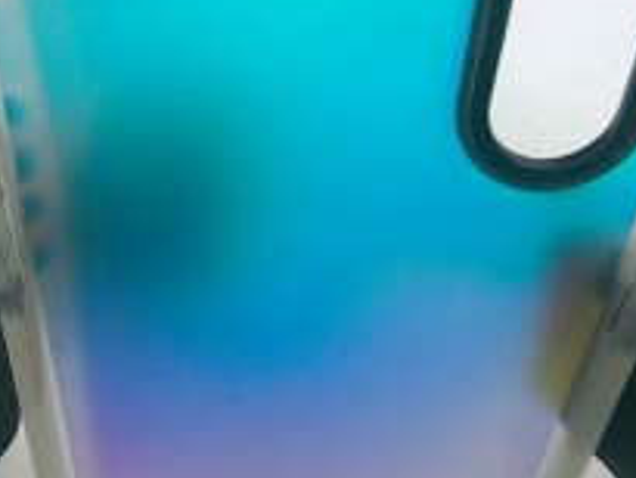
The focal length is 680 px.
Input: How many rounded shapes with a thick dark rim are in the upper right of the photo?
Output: just one
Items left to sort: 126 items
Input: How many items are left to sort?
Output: There are 126 items left to sort.
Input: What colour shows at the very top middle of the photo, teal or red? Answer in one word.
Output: Teal
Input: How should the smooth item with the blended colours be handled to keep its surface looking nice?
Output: gently, without scratching it
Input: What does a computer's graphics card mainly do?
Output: produces images for the screen
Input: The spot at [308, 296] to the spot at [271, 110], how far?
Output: The spot at [308, 296] and the spot at [271, 110] are 2.3 cm apart.
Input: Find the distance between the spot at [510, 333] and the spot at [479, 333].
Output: Straight-line distance, the spot at [510, 333] to the spot at [479, 333]: 0.4 cm.
